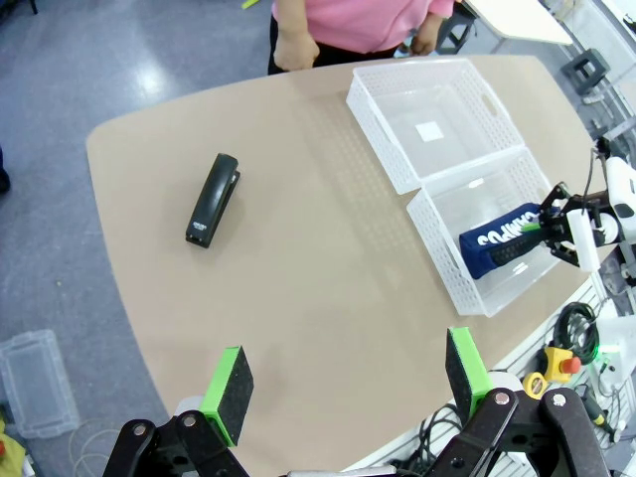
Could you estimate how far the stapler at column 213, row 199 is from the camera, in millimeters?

431 mm

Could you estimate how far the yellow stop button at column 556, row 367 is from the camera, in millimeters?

649 mm

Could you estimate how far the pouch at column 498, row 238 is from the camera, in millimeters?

497 mm

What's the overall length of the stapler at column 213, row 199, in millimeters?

120 mm

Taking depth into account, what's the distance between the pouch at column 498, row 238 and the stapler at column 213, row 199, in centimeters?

40.9 cm

